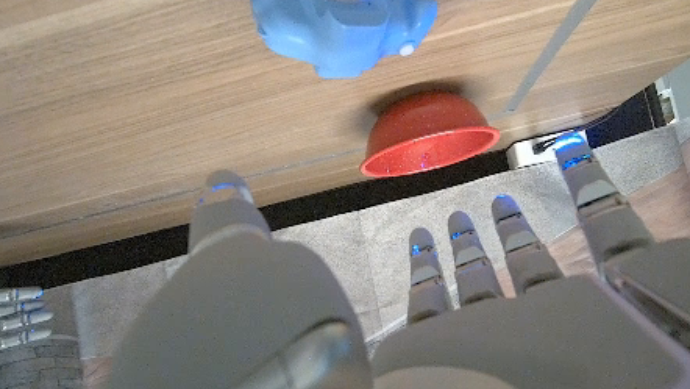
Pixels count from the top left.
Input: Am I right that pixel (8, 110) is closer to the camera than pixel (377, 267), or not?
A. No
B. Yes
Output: B.
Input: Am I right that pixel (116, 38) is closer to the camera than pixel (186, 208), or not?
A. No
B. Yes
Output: B.
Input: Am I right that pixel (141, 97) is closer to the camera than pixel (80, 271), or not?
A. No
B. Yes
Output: B.
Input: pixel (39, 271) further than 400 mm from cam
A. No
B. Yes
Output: B.
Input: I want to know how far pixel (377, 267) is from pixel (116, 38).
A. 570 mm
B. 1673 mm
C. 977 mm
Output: A.
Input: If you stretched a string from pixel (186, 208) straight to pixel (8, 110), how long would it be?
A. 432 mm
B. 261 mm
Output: A.
